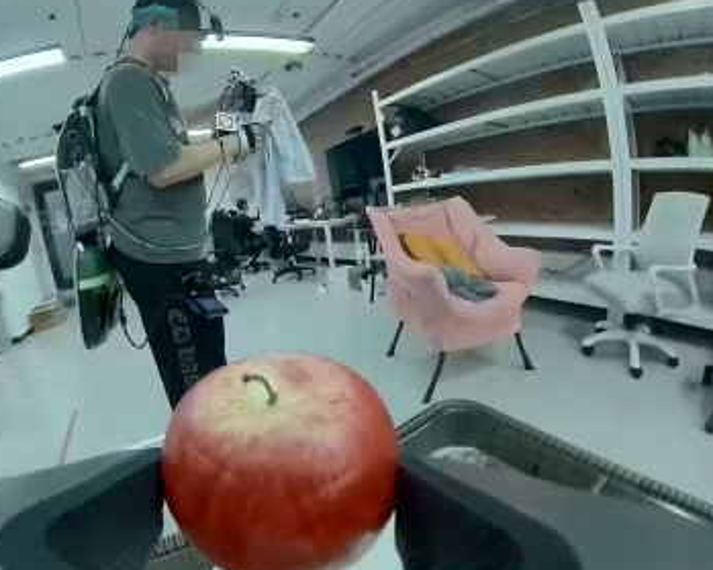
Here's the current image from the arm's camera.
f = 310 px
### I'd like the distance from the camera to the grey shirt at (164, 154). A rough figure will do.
about 0.6 m

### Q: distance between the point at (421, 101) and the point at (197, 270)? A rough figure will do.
about 2.7 m

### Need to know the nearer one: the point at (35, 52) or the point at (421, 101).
the point at (35, 52)

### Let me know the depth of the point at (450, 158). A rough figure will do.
about 2.9 m

